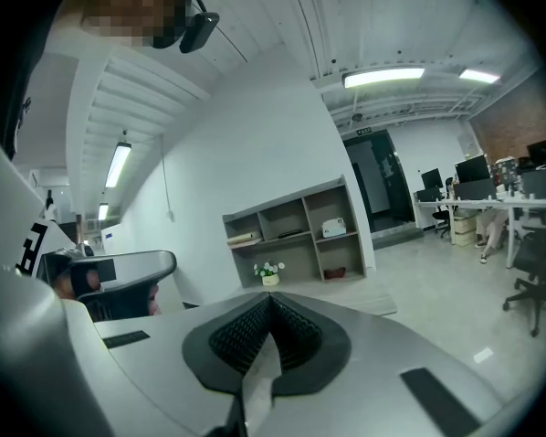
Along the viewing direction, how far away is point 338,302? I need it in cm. About 54.6cm from the camera.
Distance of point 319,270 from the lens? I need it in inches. 34.7in or so.
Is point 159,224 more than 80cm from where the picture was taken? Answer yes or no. yes
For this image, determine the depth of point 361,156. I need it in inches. 124.3in.
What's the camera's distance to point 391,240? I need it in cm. Somewhere near 250.8cm.
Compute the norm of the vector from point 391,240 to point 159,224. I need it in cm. That's roughly 438.0cm.
